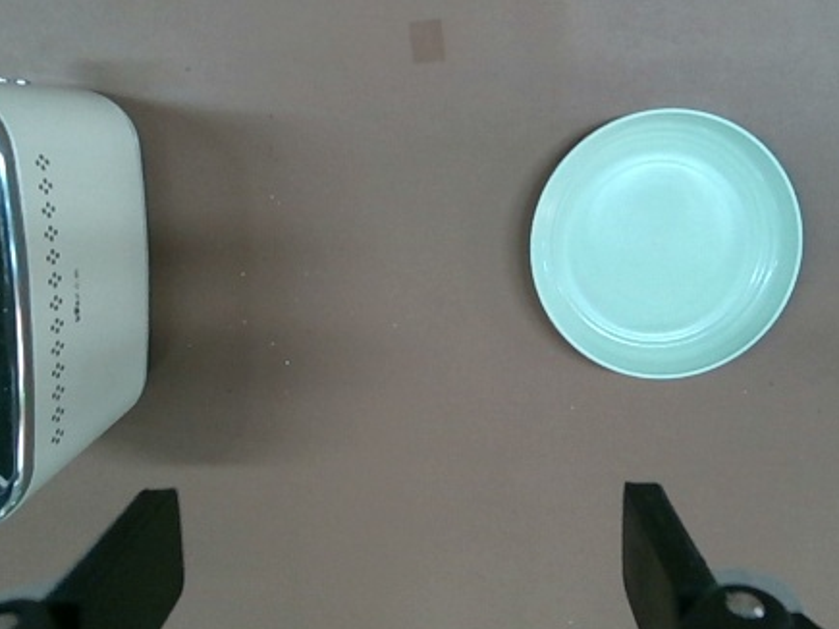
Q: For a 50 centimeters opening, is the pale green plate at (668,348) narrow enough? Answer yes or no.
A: Yes.
